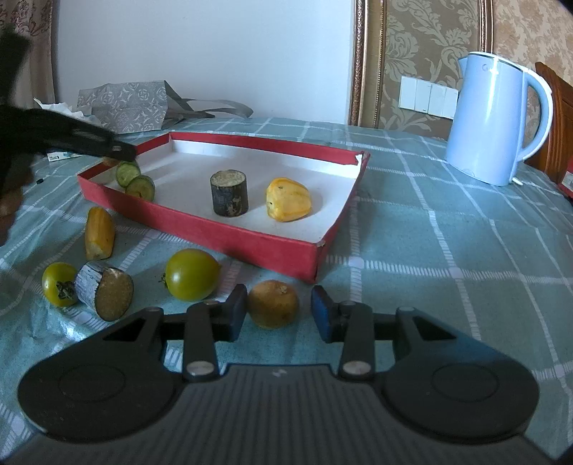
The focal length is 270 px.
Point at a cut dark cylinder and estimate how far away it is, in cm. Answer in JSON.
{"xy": [229, 183], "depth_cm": 23.6}
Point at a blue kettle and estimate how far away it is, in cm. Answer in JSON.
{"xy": [486, 149], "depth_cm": 34.5}
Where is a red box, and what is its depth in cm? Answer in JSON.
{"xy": [178, 160], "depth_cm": 37.5}
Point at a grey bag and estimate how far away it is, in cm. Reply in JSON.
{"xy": [128, 107], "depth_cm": 51.1}
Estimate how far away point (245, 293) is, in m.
0.13
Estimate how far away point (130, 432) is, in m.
0.03
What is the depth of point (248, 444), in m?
0.04
